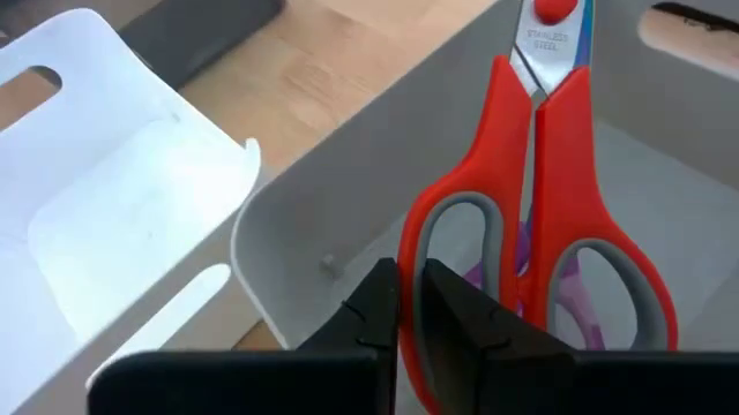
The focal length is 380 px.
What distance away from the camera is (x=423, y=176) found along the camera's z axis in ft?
0.616

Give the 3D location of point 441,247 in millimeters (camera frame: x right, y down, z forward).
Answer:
(35, 19, 185)

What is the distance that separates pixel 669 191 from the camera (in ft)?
0.555

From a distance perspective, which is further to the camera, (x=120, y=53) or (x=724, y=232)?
(x=120, y=53)

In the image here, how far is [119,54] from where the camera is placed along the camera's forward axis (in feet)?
0.763

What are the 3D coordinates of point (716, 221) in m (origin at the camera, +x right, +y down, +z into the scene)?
(0.148, 0.006, 0.158)

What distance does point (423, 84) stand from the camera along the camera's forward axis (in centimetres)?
15.0

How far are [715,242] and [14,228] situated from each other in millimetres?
384

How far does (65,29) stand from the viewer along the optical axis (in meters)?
0.216

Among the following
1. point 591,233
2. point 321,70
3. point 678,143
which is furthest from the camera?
point 321,70

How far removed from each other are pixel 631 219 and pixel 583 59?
0.103 metres

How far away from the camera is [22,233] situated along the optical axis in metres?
0.239

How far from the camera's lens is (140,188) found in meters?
0.243

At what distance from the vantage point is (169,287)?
127 millimetres

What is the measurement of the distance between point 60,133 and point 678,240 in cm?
35.5

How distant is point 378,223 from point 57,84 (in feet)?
0.746
